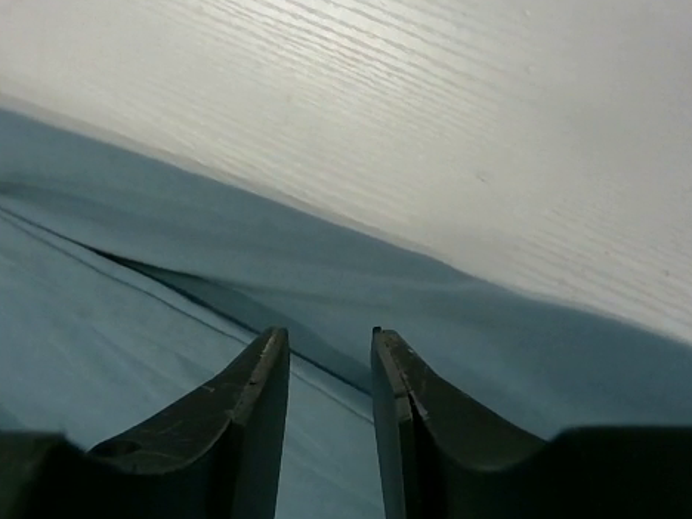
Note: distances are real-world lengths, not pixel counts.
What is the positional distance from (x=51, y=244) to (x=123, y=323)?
42mm

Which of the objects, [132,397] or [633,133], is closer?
[633,133]

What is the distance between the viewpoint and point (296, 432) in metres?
0.224

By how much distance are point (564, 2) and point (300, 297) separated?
5.39 inches

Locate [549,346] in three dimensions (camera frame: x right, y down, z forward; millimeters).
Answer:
(70, 30, 203)

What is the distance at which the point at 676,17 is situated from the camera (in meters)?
0.190

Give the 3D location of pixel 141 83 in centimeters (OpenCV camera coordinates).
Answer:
(-8.1, -6.9, 22.7)

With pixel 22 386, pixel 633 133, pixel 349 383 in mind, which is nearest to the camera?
pixel 633 133

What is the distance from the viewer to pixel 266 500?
0.344 feet

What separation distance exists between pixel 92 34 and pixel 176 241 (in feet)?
0.298

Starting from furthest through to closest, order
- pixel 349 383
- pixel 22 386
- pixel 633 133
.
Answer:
1. pixel 22 386
2. pixel 349 383
3. pixel 633 133

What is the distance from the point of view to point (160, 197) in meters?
0.226

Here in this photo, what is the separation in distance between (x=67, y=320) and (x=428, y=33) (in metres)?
0.182

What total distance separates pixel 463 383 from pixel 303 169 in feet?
0.318

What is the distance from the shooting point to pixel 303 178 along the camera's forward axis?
217 mm

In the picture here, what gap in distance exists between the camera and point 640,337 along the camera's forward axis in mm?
198

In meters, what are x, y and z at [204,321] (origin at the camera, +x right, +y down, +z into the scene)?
(-0.055, 0.024, 0.226)

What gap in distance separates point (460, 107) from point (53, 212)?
0.538 ft

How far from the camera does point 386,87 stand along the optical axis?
20.9 cm

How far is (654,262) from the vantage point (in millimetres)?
196

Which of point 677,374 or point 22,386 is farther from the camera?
point 22,386

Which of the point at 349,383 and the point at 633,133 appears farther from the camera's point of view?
the point at 349,383

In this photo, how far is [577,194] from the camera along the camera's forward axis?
7.84 inches
